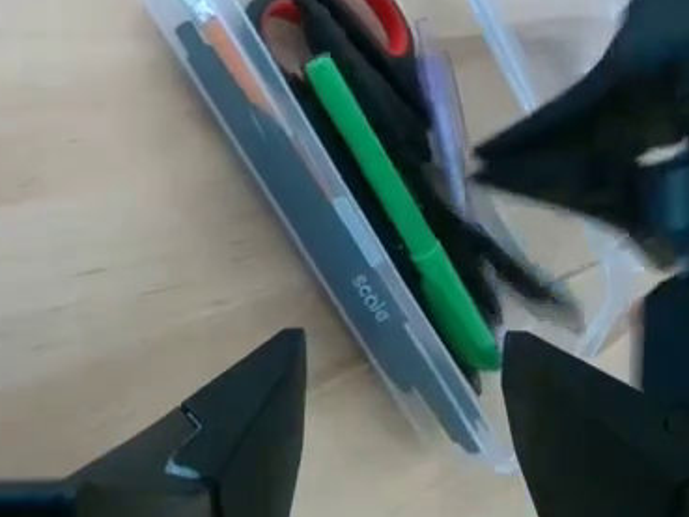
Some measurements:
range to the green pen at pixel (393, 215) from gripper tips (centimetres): 9
